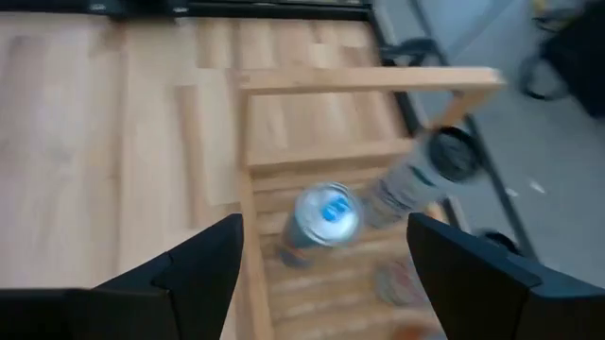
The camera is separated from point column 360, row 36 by 526 mm.
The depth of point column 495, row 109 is 1652 mm.
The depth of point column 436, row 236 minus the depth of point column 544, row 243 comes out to -1301 mm.
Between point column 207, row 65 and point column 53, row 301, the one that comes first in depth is point column 53, row 301.
